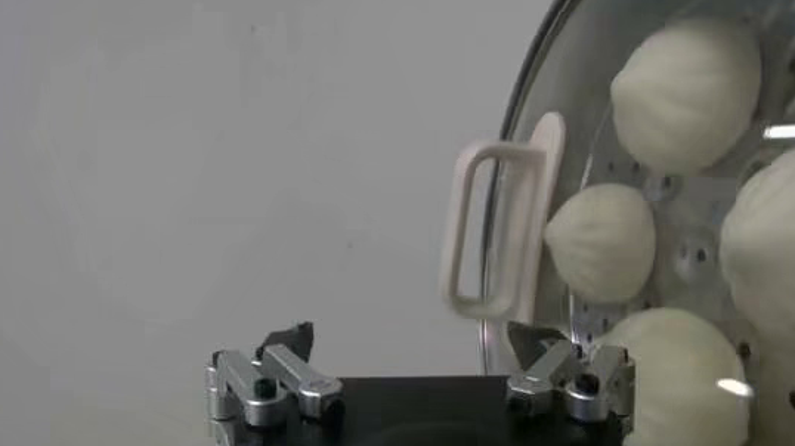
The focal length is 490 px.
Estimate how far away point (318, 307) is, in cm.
56.2
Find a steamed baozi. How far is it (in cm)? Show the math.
Location: (684, 87)
Edges: (685, 21), (685, 173)
Apparent size = 173 − 21 = 152 px
Real size ≈ 7.0 cm
Distance = focal length × real size ÷ apparent size = 490 × 7.0 ÷ 152 = 22.6 cm
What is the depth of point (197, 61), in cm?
52.0
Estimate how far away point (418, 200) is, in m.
0.557
